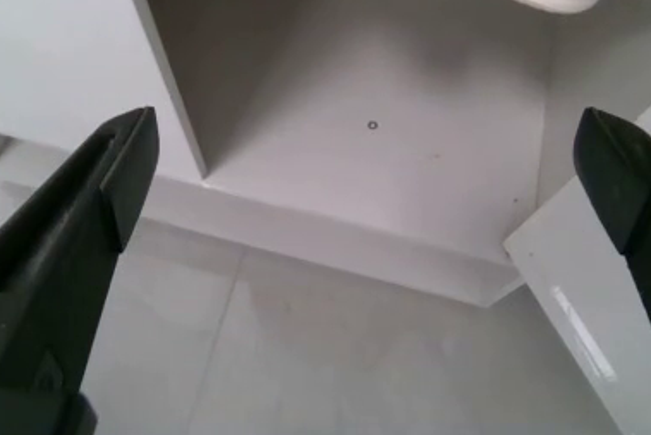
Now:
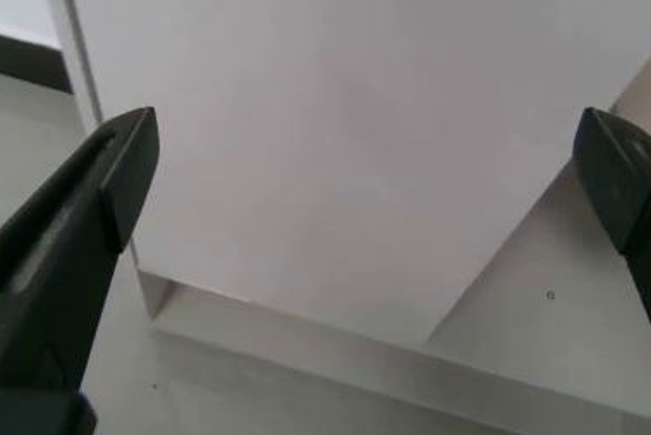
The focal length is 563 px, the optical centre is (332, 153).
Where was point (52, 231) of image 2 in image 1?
on the gripper
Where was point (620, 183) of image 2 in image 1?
on the gripper
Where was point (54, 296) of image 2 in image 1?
on the gripper
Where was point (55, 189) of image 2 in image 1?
on the gripper
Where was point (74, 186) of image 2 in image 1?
on the gripper
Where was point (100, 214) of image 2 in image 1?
on the gripper
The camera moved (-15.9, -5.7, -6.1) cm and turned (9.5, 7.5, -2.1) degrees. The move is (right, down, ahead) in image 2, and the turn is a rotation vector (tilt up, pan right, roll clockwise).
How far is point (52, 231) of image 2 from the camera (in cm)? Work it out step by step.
In image 1: it moves with the camera, so can't triangulate
Estimated depth ≈ 8.4 cm
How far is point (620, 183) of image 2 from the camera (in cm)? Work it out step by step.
In image 1: it moves with the camera, so can't triangulate
Estimated depth ≈ 10.4 cm
